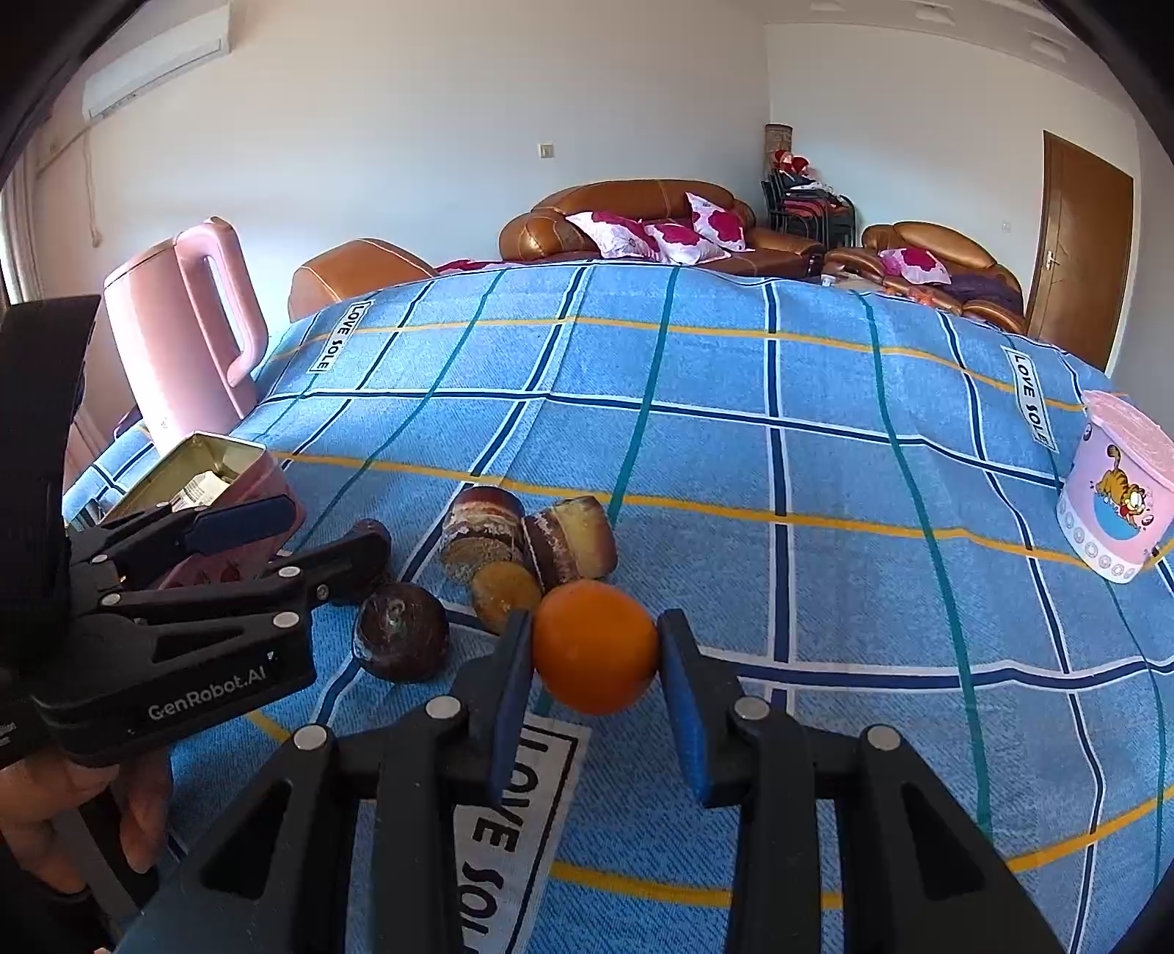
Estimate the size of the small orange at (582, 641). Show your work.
Real size ≈ 3.4 cm
Edges: (534, 615), (651, 679)
Size in the image = √((651 − 534)² + (679 − 615)²) = 133 px
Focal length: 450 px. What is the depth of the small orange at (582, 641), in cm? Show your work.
Depth = focal length × real size ÷ size in the image = 450 × 3.4 ÷ 133 = 11.5 cm
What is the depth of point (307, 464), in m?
0.263
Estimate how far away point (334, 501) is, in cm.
22.9
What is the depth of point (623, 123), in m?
2.208
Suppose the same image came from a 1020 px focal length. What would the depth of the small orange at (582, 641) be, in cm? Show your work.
Depth = focal length × real size ÷ size in the image = 1020 × 3.4 ÷ 133 = 26.1 cm
